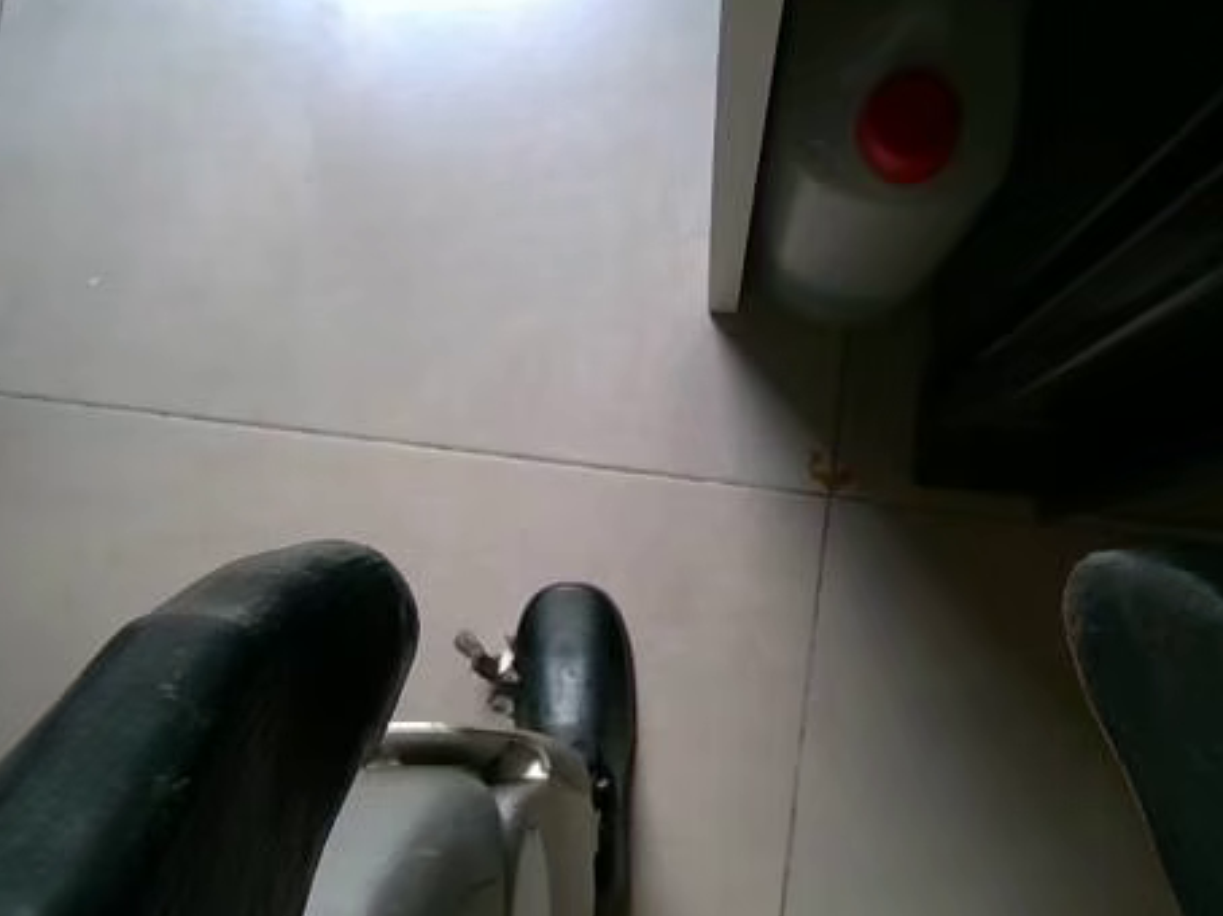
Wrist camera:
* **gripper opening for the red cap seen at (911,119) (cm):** 4.3
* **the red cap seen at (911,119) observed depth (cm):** 44.5
